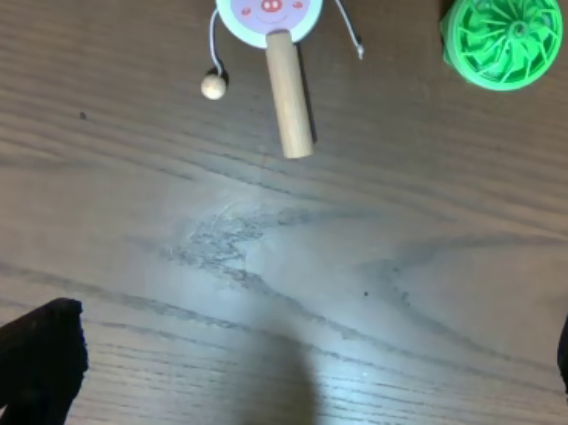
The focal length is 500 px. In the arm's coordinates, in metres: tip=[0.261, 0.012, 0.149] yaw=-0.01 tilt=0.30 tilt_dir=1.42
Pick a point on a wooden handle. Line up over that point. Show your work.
Wooden handle: at (290, 97)
Where the gripper would land: (300, 166)
Offset right in the picture ≈ -0.004 m
Offset up in the picture ≈ 0.037 m
Picture right, in the arm's axes = (cos(yaw), sin(yaw)) = (cos(-0.01), sin(-0.01)) = (1.000, -0.010)
Picture up, in the arm's axes = (-sin(yaw), cos(yaw)) = (0.010, 1.000)
Move = offset right × picture right + offset up × picture up = -0.004 × (1.000, -0.010) + 0.037 × (0.010, 1.000) = (-0.004, 0.037) m
Goal = tip + move = (0.261, 0.012) + (-0.004, 0.037) = (0.257, 0.049) m
Length of the move = √((-0.004)² + 0.037²) = 0.037 m
Already lined up (within 0.02 m)? 0.037 ≥ 0.02, so no
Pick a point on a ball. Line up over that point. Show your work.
Ball: at (504, 28)
Where the gripper would land: (300, 166)
Offset right in the picture ≈ 0.088 m
Offset up in the picture ≈ 0.068 m
Picture right, in the arm's axes = (cos(yaw), sin(yaw)) = (cos(-0.01), sin(-0.01)) = (1.000, -0.010)
Picture up, in the arm's axes = (-sin(yaw), cos(yaw)) = (0.010, 1.000)
Move = offset right × picture right + offset up × picture up = 0.088 × (1.000, -0.010) + 0.068 × (0.010, 1.000) = (0.089, 0.067) m
Goal = tip + move = (0.261, 0.012) + (0.089, 0.067) = (0.350, 0.079) m
Length of the move = √(0.089² + 0.067²) = 0.111 m
Already lined up (within 0.02 m)? 0.111 ≥ 0.02, so no
